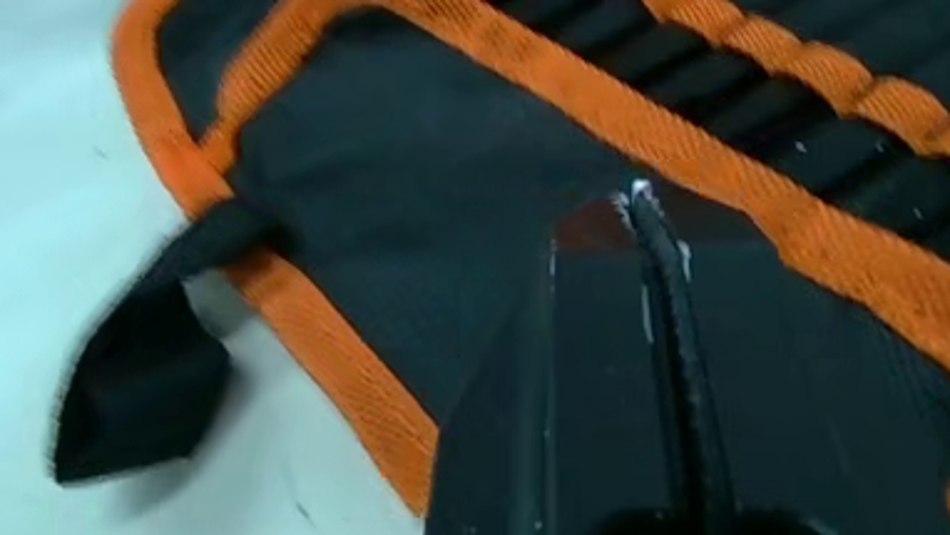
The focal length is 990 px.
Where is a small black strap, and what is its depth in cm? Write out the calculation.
Position in the image: (150, 381)
Endpoints: (102, 320), (229, 378)
Apparent size = √((229 - 102)² + (378 - 320)²) = 140 px
Real size ≈ 2.0 cm
Distance = focal length · real size / apparent size = 990 · 2.0 / 140 = 14.1 cm
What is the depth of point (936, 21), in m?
0.173
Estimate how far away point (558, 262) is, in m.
0.077
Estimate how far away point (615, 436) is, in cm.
6.1
